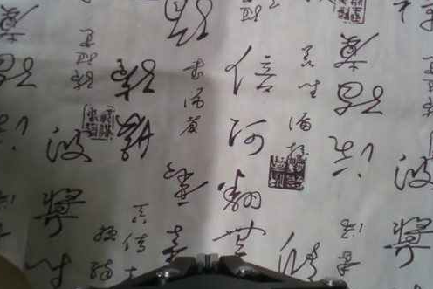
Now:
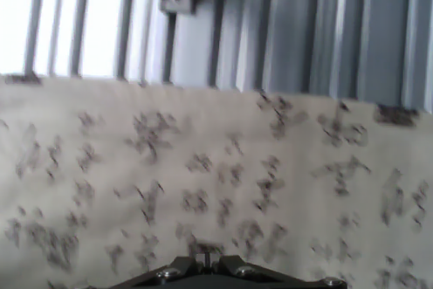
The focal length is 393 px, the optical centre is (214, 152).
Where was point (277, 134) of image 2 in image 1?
out of view
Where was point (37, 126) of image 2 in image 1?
out of view
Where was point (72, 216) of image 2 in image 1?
out of view
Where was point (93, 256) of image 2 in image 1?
out of view
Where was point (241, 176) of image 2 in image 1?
out of view
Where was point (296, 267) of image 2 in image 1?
out of view
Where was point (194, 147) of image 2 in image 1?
out of view
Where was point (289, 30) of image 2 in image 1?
out of view
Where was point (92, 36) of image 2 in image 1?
out of view
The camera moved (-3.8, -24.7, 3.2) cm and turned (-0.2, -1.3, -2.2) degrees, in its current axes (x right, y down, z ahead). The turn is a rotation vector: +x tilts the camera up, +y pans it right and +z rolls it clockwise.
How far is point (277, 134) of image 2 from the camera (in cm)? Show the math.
In image 1: out of view, so can't triangulate
Estimated depth ≈ 33.0 cm
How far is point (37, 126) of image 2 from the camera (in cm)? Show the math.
In image 1: out of view, so can't triangulate
Estimated depth ≈ 33.6 cm
